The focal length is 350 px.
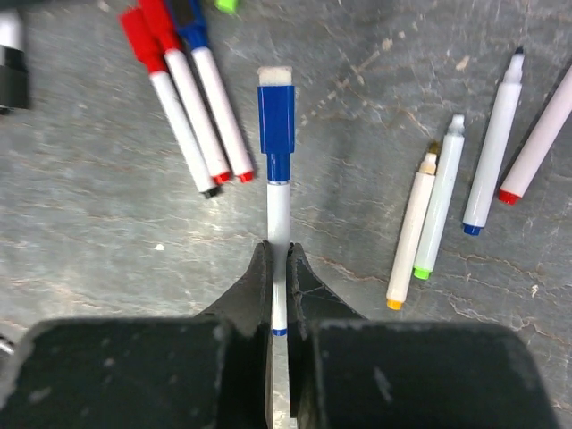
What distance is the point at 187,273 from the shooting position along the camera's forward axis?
0.696 ft

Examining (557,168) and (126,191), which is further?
(126,191)

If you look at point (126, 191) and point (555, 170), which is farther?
point (126, 191)

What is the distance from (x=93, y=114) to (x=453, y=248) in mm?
216

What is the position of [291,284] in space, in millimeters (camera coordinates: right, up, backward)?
(2, -20, -100)

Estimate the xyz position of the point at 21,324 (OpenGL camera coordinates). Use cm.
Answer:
(-18.9, -7.8, -24.6)

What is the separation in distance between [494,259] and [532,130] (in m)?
0.065

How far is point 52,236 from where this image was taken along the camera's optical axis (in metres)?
0.226

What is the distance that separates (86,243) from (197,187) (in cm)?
9.2

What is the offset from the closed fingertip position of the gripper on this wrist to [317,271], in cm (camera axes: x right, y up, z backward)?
(2.0, -1.4, -4.6)

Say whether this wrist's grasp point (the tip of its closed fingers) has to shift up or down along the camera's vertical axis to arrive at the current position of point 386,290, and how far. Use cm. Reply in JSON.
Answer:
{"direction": "down", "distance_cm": 2.4}

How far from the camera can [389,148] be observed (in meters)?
0.176

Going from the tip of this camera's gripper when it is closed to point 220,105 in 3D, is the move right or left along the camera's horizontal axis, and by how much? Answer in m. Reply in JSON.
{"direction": "left", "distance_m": 0.032}

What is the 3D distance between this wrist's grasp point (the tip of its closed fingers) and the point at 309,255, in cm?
4.8

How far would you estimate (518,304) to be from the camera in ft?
0.586

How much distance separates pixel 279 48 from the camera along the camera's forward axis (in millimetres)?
177

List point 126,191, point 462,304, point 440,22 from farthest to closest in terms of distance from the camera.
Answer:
1. point 126,191
2. point 462,304
3. point 440,22

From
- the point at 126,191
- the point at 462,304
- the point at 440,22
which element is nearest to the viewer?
the point at 440,22

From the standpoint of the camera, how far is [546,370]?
182mm

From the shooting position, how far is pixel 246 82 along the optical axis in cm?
18.4

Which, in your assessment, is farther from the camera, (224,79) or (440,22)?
(224,79)

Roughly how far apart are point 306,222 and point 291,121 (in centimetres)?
7.9

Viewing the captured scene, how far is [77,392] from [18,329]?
285mm

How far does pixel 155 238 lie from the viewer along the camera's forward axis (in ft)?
0.694

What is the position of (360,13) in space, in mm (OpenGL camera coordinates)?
(36, 97, -167)

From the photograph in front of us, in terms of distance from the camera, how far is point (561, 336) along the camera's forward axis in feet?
0.583

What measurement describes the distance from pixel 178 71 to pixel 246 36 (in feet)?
0.130
